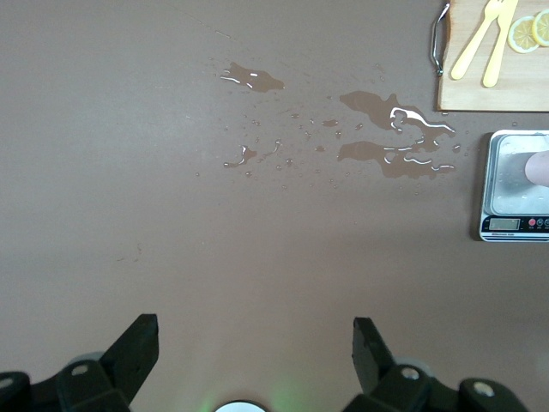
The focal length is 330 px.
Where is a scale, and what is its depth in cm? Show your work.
Position in the image: (515, 203)
Edges: (514, 130), (514, 241)
Apparent size = 241 − 130 = 111 px
Real size ≈ 20.3 cm
Depth = focal length × real size ÷ apparent size = 330 × 20.3 ÷ 111 = 60.4 cm
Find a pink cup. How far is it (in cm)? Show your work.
Position in the image: (536, 169)
Edges: (536, 153), (536, 184)
Apparent size = 184 − 153 = 31 px
Real size ≈ 5.4 cm
Depth = focal length × real size ÷ apparent size = 330 × 5.4 ÷ 31 = 57.5 cm
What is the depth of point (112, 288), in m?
0.669
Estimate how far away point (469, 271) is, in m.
0.649
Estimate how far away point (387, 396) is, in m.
0.091
